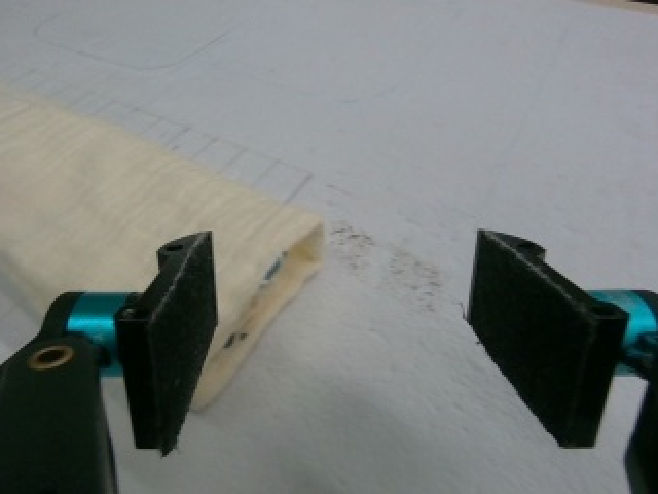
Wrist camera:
depth order the point at (x=157, y=464) vs the point at (x=591, y=132) - farther	The point at (x=591, y=132).
depth diff the point at (x=506, y=87) - the towel at (x=68, y=194)	9.0 centimeters.
spatial distance the point at (x=541, y=36) to the point at (x=506, y=87)	7.4 centimeters.
camera range to the point at (x=541, y=36)	30.0 centimeters.
the towel at (x=68, y=194) / the point at (x=175, y=338) distance	12.5 centimeters.
the point at (x=609, y=167) range from camera	21.4 centimeters.
